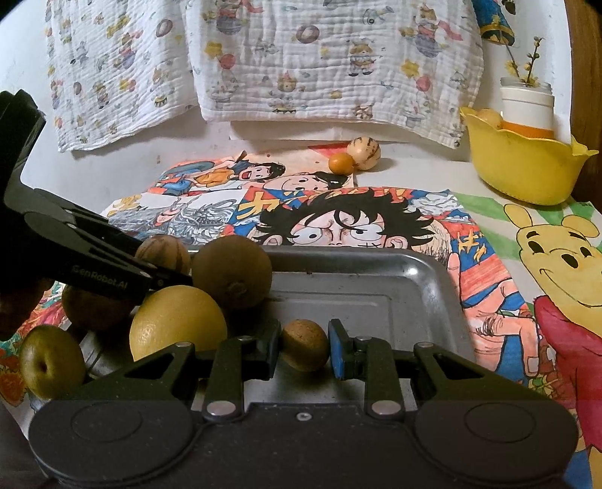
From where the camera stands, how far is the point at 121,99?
438 millimetres

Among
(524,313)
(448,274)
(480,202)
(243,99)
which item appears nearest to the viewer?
(524,313)

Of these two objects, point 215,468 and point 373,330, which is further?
point 373,330

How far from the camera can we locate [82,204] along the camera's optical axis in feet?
2.15

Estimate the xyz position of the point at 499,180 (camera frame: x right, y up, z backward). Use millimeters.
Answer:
(254, 102, -292)

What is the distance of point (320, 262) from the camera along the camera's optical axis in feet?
0.75

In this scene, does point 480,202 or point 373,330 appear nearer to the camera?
point 373,330

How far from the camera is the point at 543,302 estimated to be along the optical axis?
15.7 centimetres

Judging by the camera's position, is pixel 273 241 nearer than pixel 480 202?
Yes

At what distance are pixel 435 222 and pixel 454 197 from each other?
6.0 cm

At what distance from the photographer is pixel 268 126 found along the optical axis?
0.44 m

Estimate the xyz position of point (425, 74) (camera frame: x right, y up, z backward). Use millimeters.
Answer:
(183, 278, -328)

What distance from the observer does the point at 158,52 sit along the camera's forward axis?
353 mm

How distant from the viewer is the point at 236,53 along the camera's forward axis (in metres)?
0.34

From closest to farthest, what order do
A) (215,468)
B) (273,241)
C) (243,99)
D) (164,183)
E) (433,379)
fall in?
(215,468) → (433,379) → (273,241) → (243,99) → (164,183)

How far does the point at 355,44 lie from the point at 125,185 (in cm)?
60.2

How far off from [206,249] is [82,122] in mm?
661

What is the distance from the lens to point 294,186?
38.1cm

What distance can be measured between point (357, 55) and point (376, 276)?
34.8 centimetres

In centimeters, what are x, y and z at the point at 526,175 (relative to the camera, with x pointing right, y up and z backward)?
(26.9, 10.1, -24.9)

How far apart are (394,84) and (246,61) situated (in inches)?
9.12

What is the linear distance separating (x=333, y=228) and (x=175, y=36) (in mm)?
453

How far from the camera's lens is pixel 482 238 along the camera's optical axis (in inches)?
8.50
